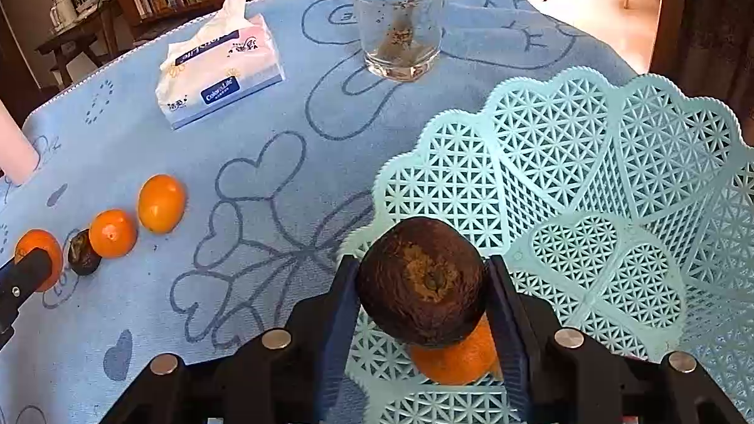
quick one: does the brown fruit at (421, 275) move right or left to get to the mint lattice basket at (627, 204)? Format: JSON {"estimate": "right"}
Horizontally in the photo, is the path from the mint lattice basket at (627, 204) to the tissue pack at (229, 60) to the right or to the left? Format: JSON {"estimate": "left"}
Quick check: is the brown fruit at (421, 275) narrow enough for fingers that open to 8 centimetres? Format: JSON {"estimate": true}
For the tissue pack at (229, 60) to reach the mint lattice basket at (627, 204), which vertical direction in the image does it need to move? Format: JSON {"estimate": "down"}
For reaching the tissue pack at (229, 60), does the brown fruit at (421, 275) go up or down in the picture? Format: JSON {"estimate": "up"}
Is the brown fruit at (421, 275) farther from or closer to the camera than the mint lattice basket at (627, 204)? State which. Format: JSON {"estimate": "closer"}
Which way, closer to the camera or farther from it, must the tissue pack at (229, 60) be carried to arrive at the mint lattice basket at (627, 204)? Format: JSON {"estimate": "closer"}
